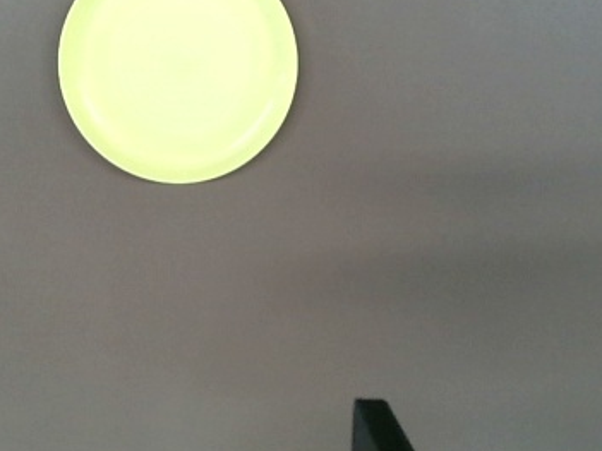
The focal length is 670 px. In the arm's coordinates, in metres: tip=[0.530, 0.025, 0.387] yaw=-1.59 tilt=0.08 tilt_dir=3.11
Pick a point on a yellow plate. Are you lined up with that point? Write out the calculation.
Yellow plate: pixel (179, 60)
Where the gripper would land: (190, 154)
Offset right in the picture ≈ -0.007 m
Offset up in the picture ≈ 0.076 m
Picture right, in the arm's axes = (cos(yaw), sin(yaw)) = (cos(-1.59), sin(-1.59)) = (-0.019, -1.000)
Picture up, in the arm's axes = (-sin(yaw), cos(yaw)) = (1.000, -0.019)
Move = offset right · picture right + offset up · picture up = -0.007 · (-0.019, -1.000) + 0.076 · (1.000, -0.019) = (0.076, 0.006) m
New position = tip + move = (0.530, 0.025) + (0.076, 0.006) = (0.606, 0.031) m
Distance to move = √(0.076² + 0.006²) = 0.076 m
Lined up (within 0.02 m)? 0.076 ≥ 0.02, so no
